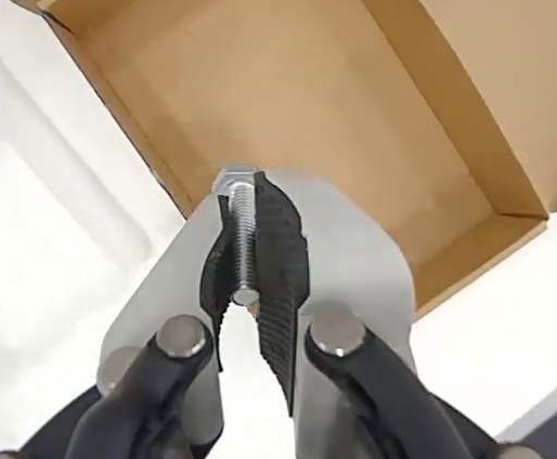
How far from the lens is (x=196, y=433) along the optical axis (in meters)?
0.088

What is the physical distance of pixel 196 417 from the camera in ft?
0.285

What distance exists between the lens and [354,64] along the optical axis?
40.8 cm

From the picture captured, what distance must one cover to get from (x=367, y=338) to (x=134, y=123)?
34.5 centimetres

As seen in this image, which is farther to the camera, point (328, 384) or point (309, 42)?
point (309, 42)

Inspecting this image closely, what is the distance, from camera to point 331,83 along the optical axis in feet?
1.342

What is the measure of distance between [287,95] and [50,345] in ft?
0.913

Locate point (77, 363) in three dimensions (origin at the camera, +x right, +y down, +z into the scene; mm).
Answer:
(-168, 109, 432)

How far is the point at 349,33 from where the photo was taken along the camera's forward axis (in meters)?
0.405

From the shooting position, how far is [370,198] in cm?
42.2

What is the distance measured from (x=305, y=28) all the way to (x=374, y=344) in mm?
364

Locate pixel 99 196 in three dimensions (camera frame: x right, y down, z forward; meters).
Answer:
(-0.146, -0.027, 0.415)

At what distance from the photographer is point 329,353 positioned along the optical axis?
84mm

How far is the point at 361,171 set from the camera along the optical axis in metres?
0.419

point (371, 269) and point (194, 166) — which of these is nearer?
point (371, 269)

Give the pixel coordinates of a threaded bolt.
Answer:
[237,234]

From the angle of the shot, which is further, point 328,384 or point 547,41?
point 547,41

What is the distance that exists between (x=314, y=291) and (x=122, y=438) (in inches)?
1.62
